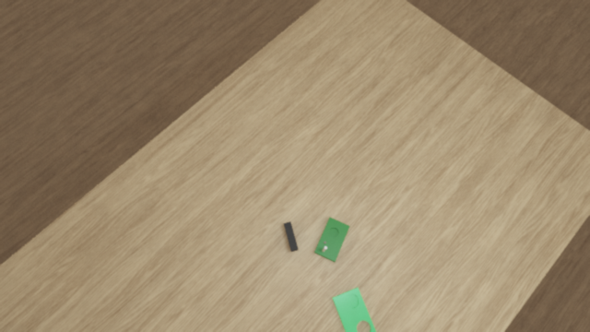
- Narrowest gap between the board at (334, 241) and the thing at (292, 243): 0.03 m
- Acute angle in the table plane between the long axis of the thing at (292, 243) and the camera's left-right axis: 74°
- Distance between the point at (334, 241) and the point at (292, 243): 0.09 m
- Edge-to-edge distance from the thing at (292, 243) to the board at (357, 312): 0.12 m
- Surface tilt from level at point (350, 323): 0°
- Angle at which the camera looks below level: 71°
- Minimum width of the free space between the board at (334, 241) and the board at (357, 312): 0.06 m
